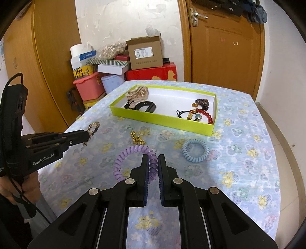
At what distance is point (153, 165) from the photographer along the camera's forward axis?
0.382 ft

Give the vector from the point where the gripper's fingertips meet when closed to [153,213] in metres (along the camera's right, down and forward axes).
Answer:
(0.001, 0.086, 0.008)

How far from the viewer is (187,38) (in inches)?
28.62

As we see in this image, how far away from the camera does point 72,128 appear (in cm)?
31.8

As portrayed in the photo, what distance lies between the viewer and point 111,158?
0.222 meters

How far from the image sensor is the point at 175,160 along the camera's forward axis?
201mm

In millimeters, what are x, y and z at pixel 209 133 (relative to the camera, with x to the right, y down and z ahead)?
(119, 10, 225)

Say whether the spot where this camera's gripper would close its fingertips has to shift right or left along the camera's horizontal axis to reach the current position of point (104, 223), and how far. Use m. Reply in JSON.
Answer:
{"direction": "left", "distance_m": 0.023}

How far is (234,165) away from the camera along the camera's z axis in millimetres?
170

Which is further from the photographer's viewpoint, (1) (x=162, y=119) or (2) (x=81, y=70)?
(2) (x=81, y=70)

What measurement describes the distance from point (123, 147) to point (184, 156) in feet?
0.409

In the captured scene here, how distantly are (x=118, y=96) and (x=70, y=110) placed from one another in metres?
0.649

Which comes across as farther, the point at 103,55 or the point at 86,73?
the point at 86,73

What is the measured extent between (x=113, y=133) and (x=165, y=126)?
0.124 metres

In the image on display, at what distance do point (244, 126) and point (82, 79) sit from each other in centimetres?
100.8

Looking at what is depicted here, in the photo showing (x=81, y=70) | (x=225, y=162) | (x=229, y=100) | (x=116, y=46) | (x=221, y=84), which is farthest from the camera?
(x=221, y=84)

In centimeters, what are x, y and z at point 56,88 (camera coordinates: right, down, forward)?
(-71.4, -29.8, 62.3)

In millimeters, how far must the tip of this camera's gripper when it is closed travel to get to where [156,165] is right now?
13

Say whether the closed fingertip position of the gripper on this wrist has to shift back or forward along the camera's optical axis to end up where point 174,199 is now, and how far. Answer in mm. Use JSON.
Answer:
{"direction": "back", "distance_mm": 68}

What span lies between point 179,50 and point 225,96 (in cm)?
72.5

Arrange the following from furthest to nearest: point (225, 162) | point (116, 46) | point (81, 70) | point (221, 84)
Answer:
point (221, 84) > point (81, 70) > point (116, 46) > point (225, 162)

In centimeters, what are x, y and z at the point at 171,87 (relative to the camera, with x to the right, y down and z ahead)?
(6.1, -13.2, 35.8)

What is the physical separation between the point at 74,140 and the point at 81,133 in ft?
0.062

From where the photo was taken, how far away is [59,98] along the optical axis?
0.661m

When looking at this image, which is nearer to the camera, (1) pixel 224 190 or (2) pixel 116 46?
(1) pixel 224 190

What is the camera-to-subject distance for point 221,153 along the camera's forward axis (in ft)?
0.639

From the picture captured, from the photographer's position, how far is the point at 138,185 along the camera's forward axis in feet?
0.238
